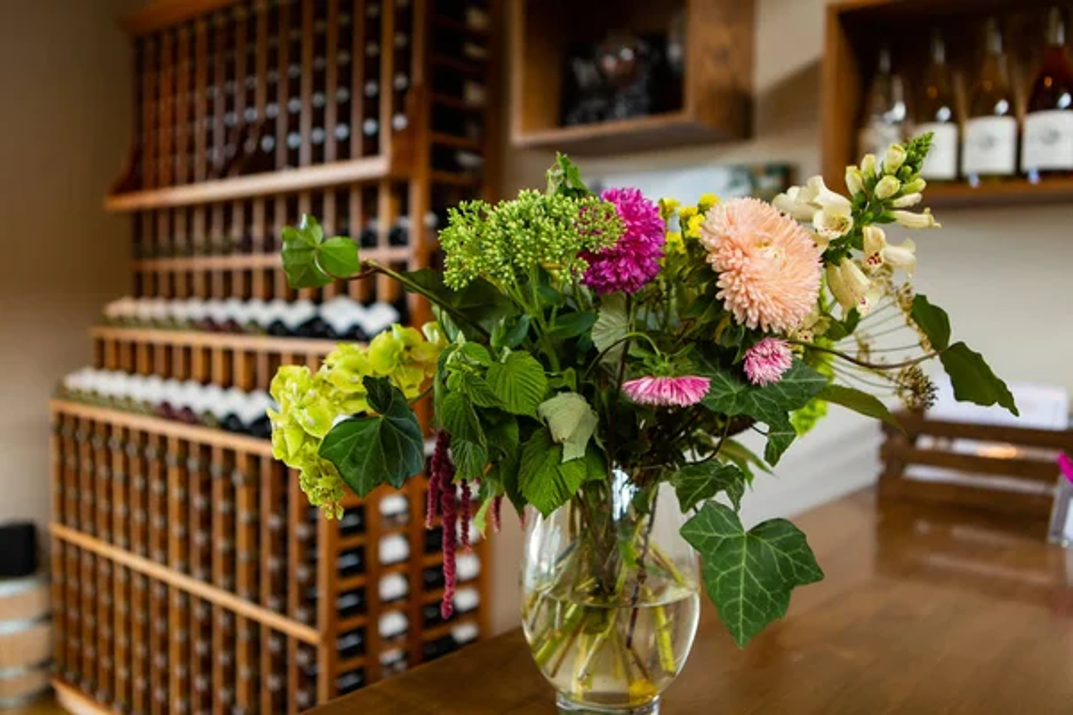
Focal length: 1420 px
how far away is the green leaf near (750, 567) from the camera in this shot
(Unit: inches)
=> 45.1
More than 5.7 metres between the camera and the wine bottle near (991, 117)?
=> No
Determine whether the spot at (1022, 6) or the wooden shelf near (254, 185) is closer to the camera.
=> spot at (1022, 6)
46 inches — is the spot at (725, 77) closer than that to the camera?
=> No
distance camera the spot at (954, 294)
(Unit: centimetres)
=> 258.5
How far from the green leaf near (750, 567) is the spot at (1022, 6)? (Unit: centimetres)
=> 161.1
